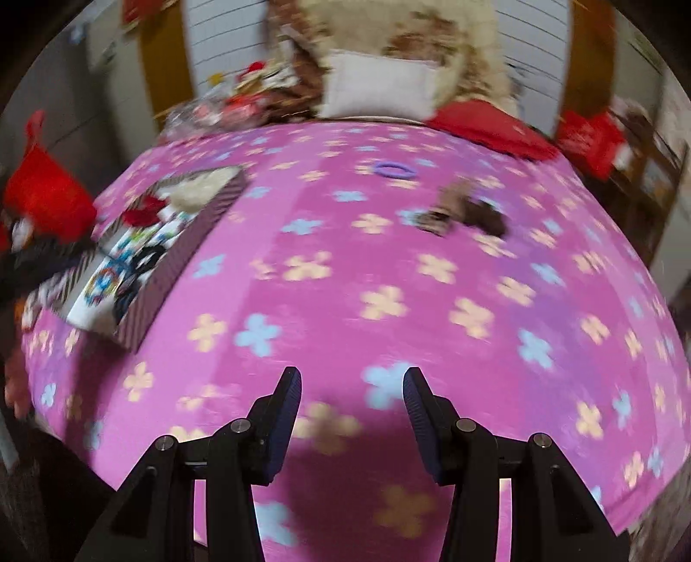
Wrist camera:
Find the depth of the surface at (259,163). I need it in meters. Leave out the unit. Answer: 0.456
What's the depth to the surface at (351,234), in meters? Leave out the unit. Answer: 0.300
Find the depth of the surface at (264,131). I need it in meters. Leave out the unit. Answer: 0.623
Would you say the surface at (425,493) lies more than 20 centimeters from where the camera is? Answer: No
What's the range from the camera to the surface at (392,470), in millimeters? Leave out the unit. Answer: 153
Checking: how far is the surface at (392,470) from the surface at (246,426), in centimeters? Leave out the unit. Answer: 12.3
